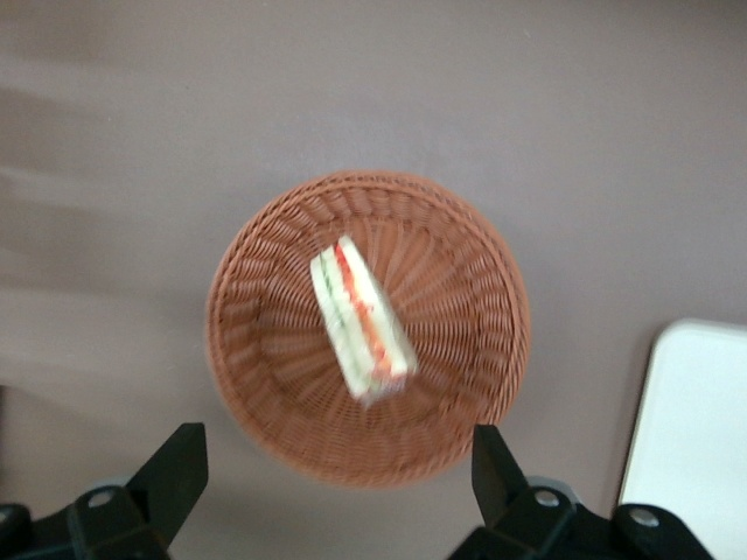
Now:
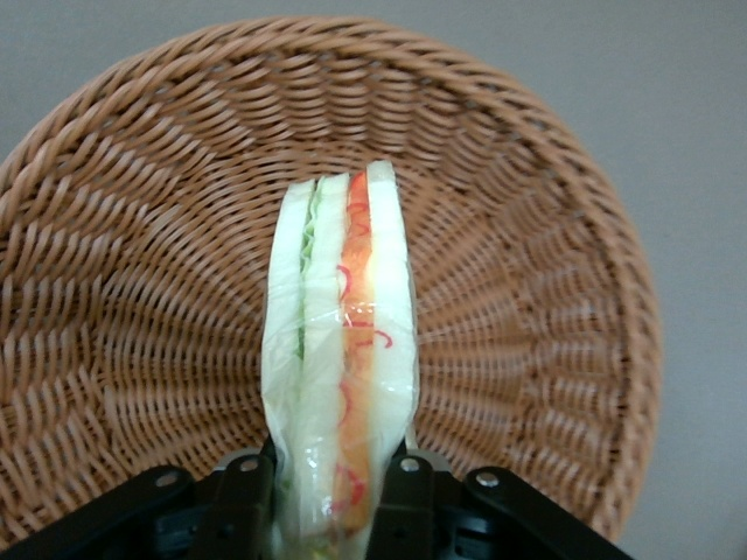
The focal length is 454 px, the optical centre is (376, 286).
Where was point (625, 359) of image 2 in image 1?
[504, 280]
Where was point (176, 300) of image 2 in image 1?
[291, 318]
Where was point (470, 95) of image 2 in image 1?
[390, 187]
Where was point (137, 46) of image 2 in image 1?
[232, 205]
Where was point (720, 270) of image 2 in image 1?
[568, 208]
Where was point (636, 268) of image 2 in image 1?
[493, 238]
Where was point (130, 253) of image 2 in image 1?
[263, 304]
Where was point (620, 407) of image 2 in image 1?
[509, 303]
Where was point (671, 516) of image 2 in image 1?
[582, 349]
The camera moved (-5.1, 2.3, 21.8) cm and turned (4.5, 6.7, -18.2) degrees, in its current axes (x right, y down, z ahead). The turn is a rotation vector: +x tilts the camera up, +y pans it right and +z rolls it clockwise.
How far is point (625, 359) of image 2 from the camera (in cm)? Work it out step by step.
Match in image 1: (504, 280)
Lens distortion: small
With the camera's turn undone = (504, 280) rotated by (-4.5, -6.7, 18.2) degrees = (440, 346)
Shift in x = 440 − 625 = -185 px
Pixels from centre = 440 − 376 = 64 px
Depth = (focal length × move right − pixels from centre × move ahead) ÷ shift = (454 × (-5.1) − 64 × 21.8) ÷ (-185) = (-2315.4 − 1395.2) ÷ (-185) = -3710.6 ÷ (-185) = 20.1 cm
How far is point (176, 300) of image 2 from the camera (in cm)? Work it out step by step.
Match in image 1: (291, 318)
Lens distortion: small
With the camera's turn undone = (291, 318) rotated by (-4.5, -6.7, 18.2) degrees = (223, 317)
Shift in x = 223 − 176 = 47 px
Pixels from centre = 223 − 376 = -153 px
Depth = (focal length × move right − pixels from centre × move ahead) ÷ shift = (454 × (-5.1) − (-153) × 21.8) ÷ 47 = (-2315.4 − (-3335.4)) ÷ 47 = 1020 ÷ 47 = 21.7 cm
